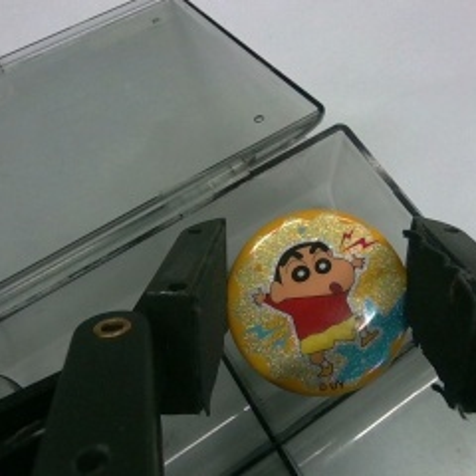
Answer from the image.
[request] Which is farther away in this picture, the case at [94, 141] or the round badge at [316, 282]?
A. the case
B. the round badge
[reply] A
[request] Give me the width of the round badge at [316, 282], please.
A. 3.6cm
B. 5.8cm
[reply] A
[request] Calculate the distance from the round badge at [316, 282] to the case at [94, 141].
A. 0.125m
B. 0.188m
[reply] A
